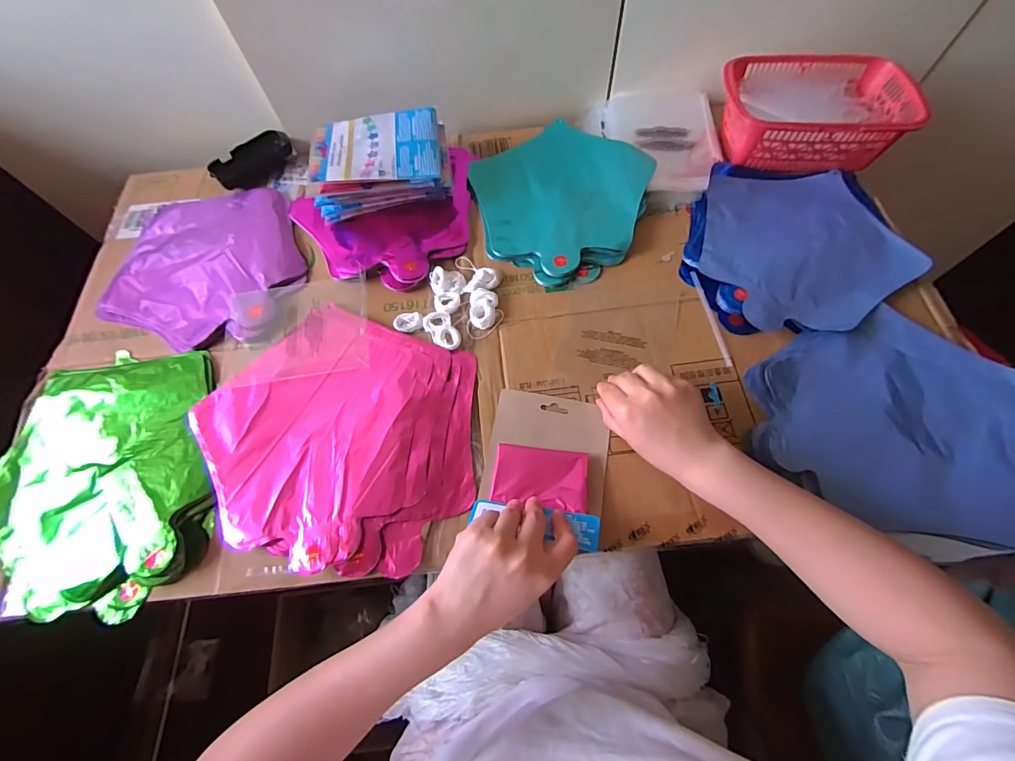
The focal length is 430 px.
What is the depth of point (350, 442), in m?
0.416
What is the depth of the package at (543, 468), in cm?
41.0
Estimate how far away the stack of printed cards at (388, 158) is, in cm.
54.3
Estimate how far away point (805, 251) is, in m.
0.475
